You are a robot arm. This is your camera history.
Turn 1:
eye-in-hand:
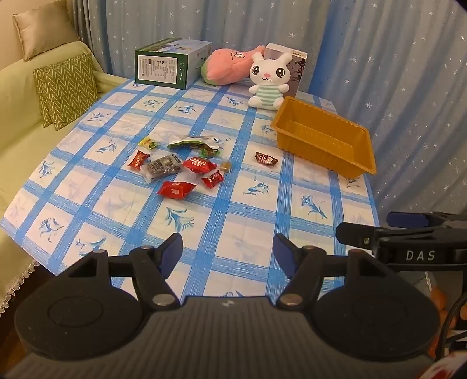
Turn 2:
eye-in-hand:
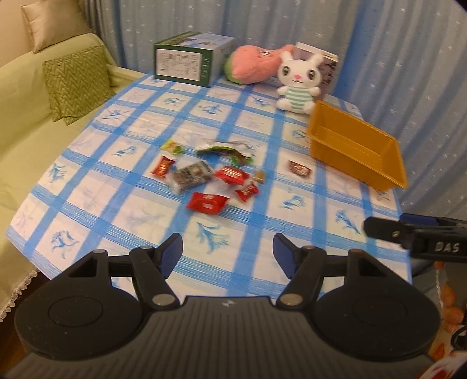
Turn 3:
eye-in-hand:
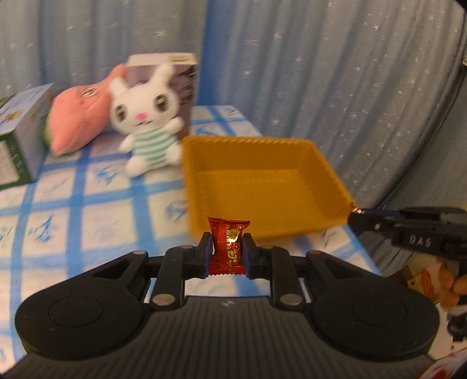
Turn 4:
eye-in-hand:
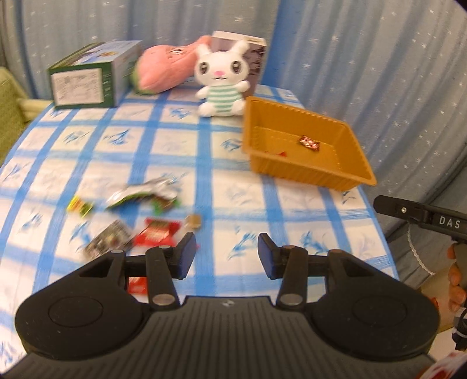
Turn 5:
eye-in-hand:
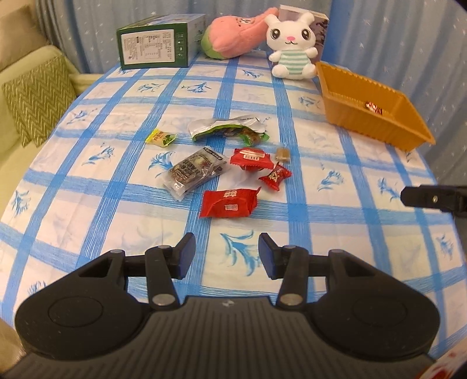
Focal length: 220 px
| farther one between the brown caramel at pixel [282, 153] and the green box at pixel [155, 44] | the green box |
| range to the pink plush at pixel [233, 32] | 482 mm |
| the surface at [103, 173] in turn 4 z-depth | 343 mm |
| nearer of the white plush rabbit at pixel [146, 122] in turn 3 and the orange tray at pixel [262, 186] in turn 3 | the white plush rabbit |
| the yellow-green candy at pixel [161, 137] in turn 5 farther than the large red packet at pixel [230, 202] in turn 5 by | 81 mm |
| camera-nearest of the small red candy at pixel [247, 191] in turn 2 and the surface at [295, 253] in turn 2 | the surface at [295, 253] in turn 2 |
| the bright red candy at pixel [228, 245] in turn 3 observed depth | 140 mm |
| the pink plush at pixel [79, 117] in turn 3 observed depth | 345 mm |
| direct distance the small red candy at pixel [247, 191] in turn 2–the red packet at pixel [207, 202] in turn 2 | 77 mm |
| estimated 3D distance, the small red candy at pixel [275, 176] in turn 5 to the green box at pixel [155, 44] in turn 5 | 470 mm |
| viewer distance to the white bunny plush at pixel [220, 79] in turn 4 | 445 mm |
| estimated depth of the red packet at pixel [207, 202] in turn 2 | 343 mm |
